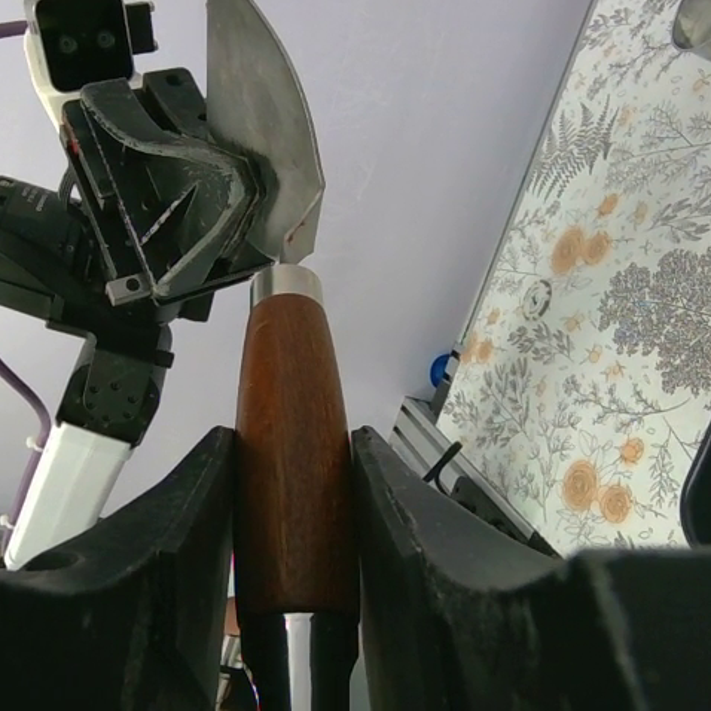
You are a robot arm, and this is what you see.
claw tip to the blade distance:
0.116 m
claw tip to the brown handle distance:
0.030 m
